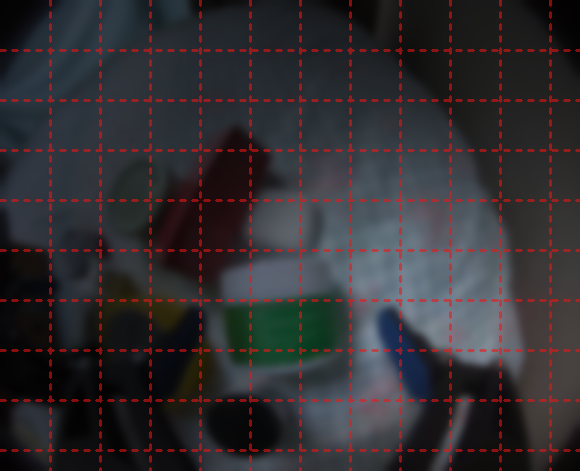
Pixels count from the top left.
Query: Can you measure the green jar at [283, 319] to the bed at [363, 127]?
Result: The segment joining the green jar at [283, 319] and the bed at [363, 127] has a length of 7.2 inches.
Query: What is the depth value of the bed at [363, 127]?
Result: The bed at [363, 127] is at a depth of 7.0 inches.
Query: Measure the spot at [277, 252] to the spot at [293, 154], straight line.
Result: In the real scene, the spot at [277, 252] and the spot at [293, 154] are separated by 3.3 inches, point to point.
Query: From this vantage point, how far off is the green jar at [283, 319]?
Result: The image puts the green jar at [283, 319] at a depth of 3.9 inches.
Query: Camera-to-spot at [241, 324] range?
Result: Seen from the camera, the spot at [241, 324] lies at a depth of 4.0 inches.
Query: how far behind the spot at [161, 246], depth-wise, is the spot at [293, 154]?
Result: The spot at [293, 154] is farther from the camera than the spot at [161, 246] by 2.0 inches.
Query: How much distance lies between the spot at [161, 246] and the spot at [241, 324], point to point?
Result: The direct distance between the spot at [161, 246] and the spot at [241, 324] works out to 2.9 inches.
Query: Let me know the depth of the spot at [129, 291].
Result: The spot at [129, 291] sits 6.6 inches from the camera.
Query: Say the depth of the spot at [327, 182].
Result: The spot at [327, 182] has a depth from the camera of 6.7 inches.
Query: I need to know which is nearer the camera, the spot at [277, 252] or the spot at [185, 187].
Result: From the camera's viewpoint, the closer of the spot at [277, 252] and the spot at [185, 187] is the spot at [185, 187].
